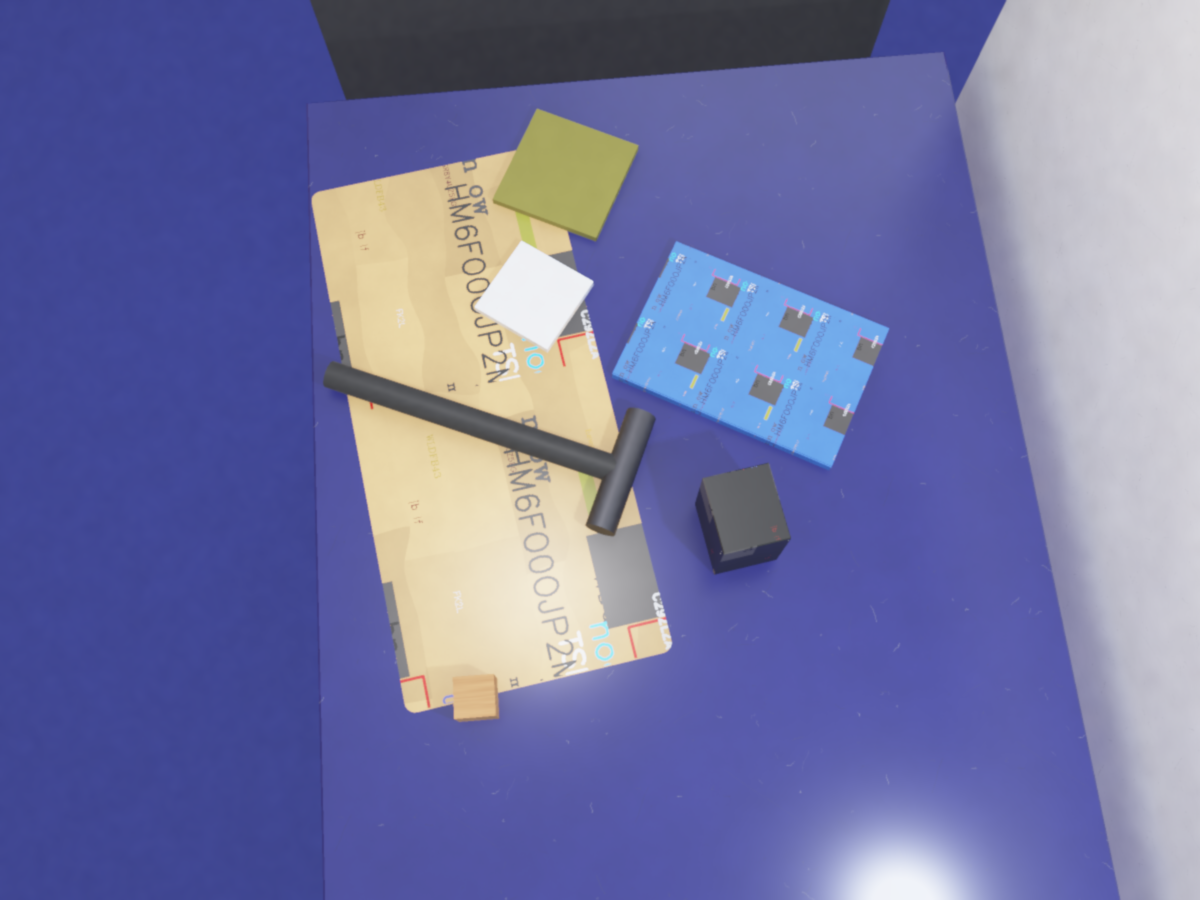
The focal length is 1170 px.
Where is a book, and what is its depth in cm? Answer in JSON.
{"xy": [751, 355], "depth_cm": 104.6}
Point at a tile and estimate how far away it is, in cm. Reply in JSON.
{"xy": [566, 174], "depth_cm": 110.2}
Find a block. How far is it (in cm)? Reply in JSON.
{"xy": [475, 697], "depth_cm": 93.7}
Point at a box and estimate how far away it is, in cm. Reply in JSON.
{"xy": [741, 518], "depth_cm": 92.7}
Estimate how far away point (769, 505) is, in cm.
93.0
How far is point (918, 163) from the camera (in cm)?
111.4
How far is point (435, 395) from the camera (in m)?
1.025
